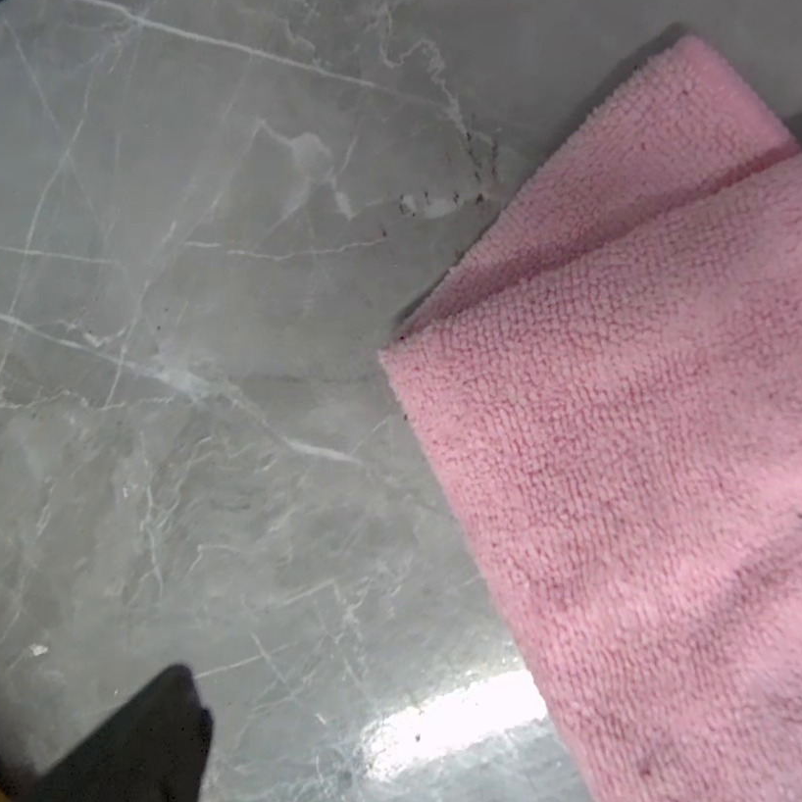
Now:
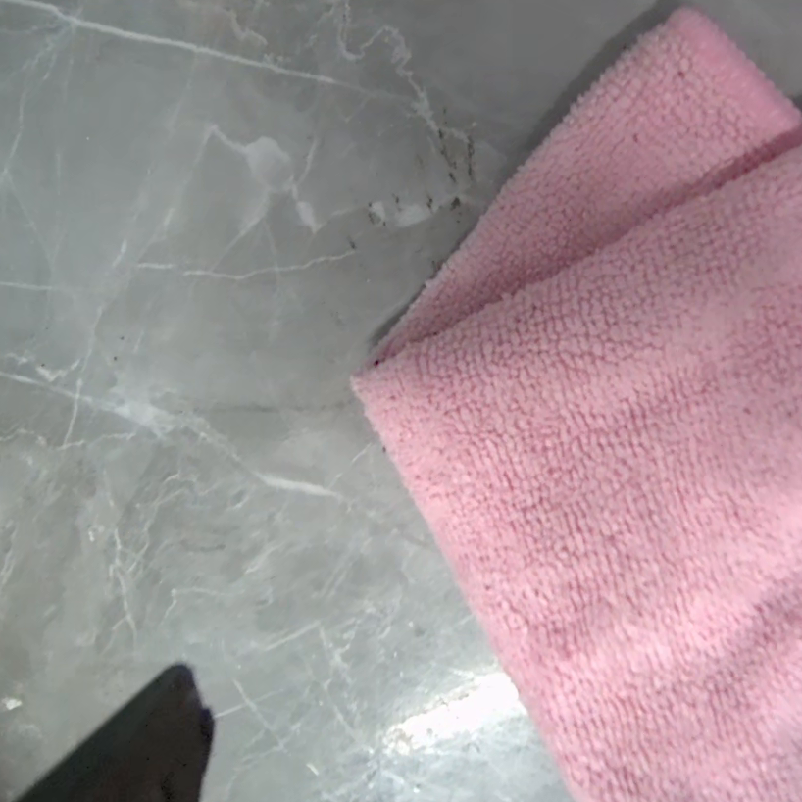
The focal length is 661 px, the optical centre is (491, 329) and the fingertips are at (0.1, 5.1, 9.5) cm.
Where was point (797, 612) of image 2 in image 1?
[772, 576]
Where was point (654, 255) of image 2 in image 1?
[656, 249]
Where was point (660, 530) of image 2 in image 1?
[652, 498]
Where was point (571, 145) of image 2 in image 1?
[585, 151]
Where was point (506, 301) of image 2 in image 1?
[523, 285]
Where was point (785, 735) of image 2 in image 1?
[758, 688]
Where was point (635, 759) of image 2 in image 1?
[622, 707]
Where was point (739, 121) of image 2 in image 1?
[735, 135]
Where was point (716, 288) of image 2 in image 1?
[709, 280]
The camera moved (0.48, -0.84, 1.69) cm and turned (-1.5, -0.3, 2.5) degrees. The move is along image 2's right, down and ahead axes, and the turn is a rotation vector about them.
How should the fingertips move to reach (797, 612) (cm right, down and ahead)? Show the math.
Same point in image 1: (772, 576)
Lens distortion: small
Corrected for the turn = (772, 576) rotated by (1.5, 0.3, -2.5) degrees = (784, 545)
Parallax in y = 545 − 612 = -67 px
Pixels from centre = 545 − 329 = 216 px
Depth = (focal length × move down − pixels from centre × move ahead) / parallax = (661 × (-0.84) − 216 × 1.69) / (-67) = (-555.24 − 365.04) / (-67) = -920.28 / (-67) = 13.7 cm
Right of the camera ≈ 6.3 cm
Down from the camera ≈ 5.5 cm
From the fingertips = (right, down, depth) − fingertips = (6.3, 5.5, 13.7) − (0.1, 5.1, 9.5) = (6.2, 0.4, 4.2) cm
Would the fingertips close on that exact spot? no
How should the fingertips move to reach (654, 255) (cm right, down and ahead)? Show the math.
Same point in image 1: (656, 249)
Lens distortion: small
Corrected for the turn = (656, 249) rotated by (1.5, 0.3, -2.5) degrees = (656, 224)
Parallax in y = 224 − 255 = -31 px
Pixels from centre = 224 − 329 = -105 px
Depth = (focal length × move down − pixels from centre × move ahead) / parallax = (661 × (-0.84) − (-105) × 1.69) / (-31) = (-555.24 − (-177.45)) / (-31) = -377.79 / (-31) = 12.2 cm
Right of the camera = (x − centre x) × depth / focal length = (654 − 491) × 12.2 / 661 = 3.0 cm
Down from the camera = (y − centre y) × depth / focal length = (255 − 329) × 12.2 / 661 = -1.4 cm
From the fingertips = (right, down, depth) − fingertips = (3.0, -1.4, 12.2) − (0.1, 5.1, 9.5) = (2.9, -6.5, 2.7) cm
Would the fingertips close on that exact spot? no
